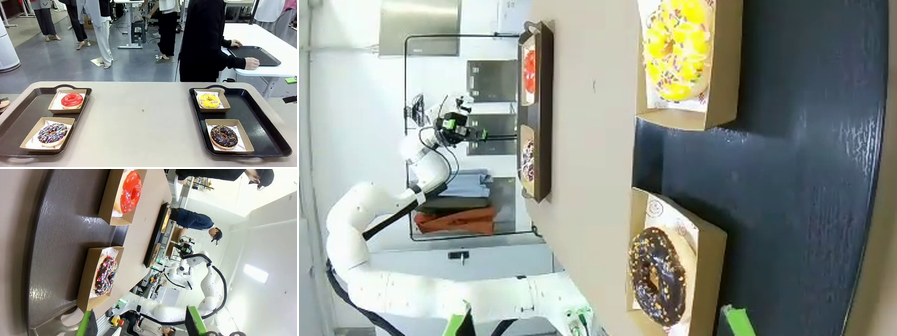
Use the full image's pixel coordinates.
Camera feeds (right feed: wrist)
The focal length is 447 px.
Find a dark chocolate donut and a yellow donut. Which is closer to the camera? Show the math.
Dark chocolate donut: at (659, 272), depth ≈ 38.4 cm
Yellow donut: at (676, 43), depth ≈ 33.4 cm
Comparison: 33.4 < 38.4
Closer to the camera: yellow donut
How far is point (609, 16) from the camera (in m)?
0.56
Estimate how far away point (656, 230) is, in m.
0.39
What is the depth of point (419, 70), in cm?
400.9
